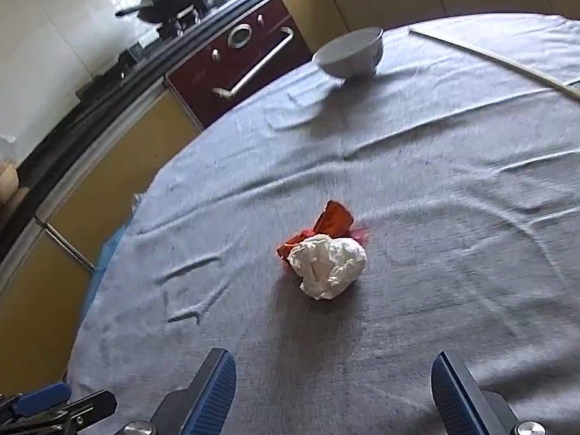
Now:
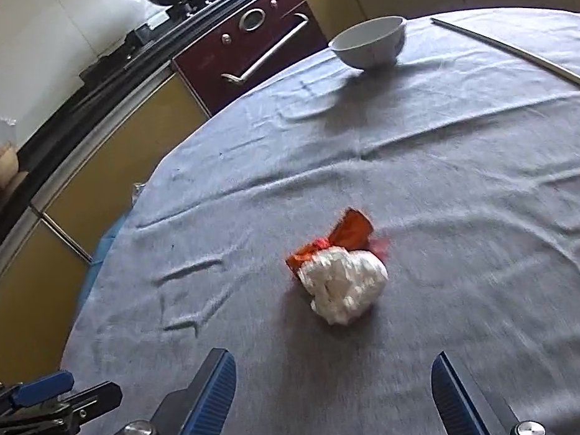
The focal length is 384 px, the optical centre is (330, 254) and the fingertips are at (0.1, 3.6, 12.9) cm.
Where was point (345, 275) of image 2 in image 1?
[328, 257]
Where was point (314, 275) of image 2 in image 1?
[301, 257]
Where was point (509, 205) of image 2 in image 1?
[474, 192]
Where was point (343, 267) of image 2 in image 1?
[326, 250]
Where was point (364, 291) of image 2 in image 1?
[346, 270]
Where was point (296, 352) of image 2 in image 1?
[287, 331]
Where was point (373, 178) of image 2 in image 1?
[354, 176]
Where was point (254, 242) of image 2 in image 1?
[248, 239]
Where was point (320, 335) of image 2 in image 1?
[308, 313]
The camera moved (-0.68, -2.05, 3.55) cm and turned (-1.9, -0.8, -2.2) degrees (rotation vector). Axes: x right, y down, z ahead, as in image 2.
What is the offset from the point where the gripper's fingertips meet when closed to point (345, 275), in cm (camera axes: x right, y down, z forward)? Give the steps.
Match in image 1: (328, 257)
Lens distortion: small
Corrected for the turn = (328, 257) rotated by (1.9, 0.8, 2.2) degrees = (333, 244)
Parallax in y = 244 - 275 = -31 px
Pixels from centre = 244 - 254 = -10 px
Depth = (focal length * move down - pixels from centre * move ahead) / parallax = (384 * (-2.05) - (-10) * 3.55) / (-31) = (-787.2 - (-35.5)) / (-31) = -751.7 / (-31) = 24.2 cm
Right of the camera = (x - centre x) * depth / focal length = (345 - 330) * 24.2 / 384 = 0.9 cm
Down from the camera = (y - centre y) * depth / focal length = (275 - 254) * 24.2 / 384 = 1.3 cm
Offset = (right, down, depth) - fingertips = (0.9, 1.3, 24.2) - (0.1, 3.6, 12.9) = (0.8, -2.3, 11.3) cm
Between the fingers? no
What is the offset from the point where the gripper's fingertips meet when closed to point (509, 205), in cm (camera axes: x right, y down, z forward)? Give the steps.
Match in image 1: (474, 192)
Lens distortion: too large to triangulate
Depth by eye ≈ 26.2 cm
Right of the camera ≈ 13.4 cm
Down from the camera ≈ -3.6 cm
Offset = (right, down, depth) - fingertips = (13.4, -3.6, 26.2) - (0.1, 3.6, 12.9) = (13.3, -7.2, 13.3) cm
Between the fingers? no
